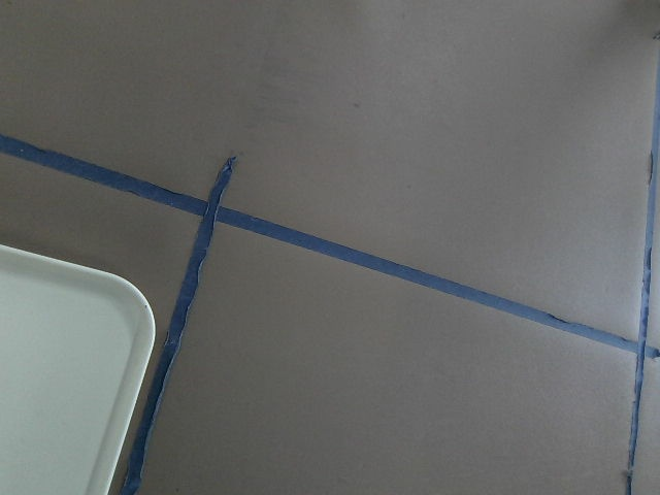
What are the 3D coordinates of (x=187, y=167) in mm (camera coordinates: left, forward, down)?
(91, 304, -52)

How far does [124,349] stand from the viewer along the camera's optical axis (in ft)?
0.898

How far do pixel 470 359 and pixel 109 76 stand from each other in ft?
1.038

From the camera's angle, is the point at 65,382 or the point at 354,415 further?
the point at 354,415

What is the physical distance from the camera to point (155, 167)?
29.6cm

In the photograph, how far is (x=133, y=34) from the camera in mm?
302

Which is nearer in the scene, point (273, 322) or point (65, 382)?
point (65, 382)

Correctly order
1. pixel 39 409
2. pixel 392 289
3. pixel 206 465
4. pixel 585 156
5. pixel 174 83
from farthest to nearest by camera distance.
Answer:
1. pixel 585 156
2. pixel 392 289
3. pixel 174 83
4. pixel 206 465
5. pixel 39 409

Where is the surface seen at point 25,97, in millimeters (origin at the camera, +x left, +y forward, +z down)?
(175, 274, -88)

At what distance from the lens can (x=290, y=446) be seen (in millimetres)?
307

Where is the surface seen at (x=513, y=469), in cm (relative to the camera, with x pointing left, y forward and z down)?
(-14.1, 36.9, 16.9)

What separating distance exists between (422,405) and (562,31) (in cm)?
36.9

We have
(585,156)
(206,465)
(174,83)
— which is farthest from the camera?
(585,156)

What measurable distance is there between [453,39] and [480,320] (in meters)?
0.232

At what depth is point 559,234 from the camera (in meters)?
0.418

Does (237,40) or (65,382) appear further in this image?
(237,40)

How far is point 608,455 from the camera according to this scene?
408mm

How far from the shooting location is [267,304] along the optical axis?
1.025 feet

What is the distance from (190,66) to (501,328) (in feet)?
0.982

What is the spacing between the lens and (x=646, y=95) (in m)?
0.488

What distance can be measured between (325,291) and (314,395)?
0.069 metres

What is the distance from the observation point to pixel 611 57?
47.4cm

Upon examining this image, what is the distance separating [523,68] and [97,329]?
39.8 centimetres
